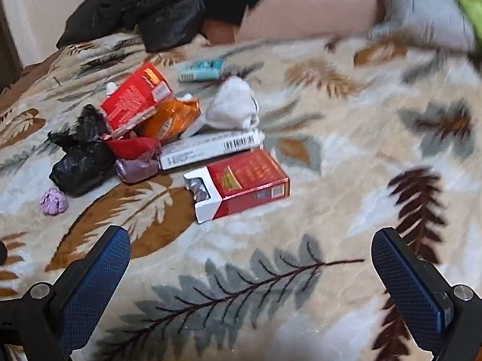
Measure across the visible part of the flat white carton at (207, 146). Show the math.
Actual size: about 11.5 cm
Edges: (157, 159), (263, 132)
Size in the image = sqrt((263 - 157)^2 + (159 - 132)^2) = 109 px
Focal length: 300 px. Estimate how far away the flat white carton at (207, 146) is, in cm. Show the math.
Depth = focal length * actual size / size in the image = 300 * 11.5 / 109 = 31.7 cm
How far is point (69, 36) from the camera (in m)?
0.665
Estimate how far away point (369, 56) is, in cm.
51.7
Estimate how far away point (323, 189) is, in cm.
26.8
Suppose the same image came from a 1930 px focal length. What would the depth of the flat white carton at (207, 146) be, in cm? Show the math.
Depth = focal length * actual size / size in the image = 1930 * 11.5 / 109 = 203.6 cm
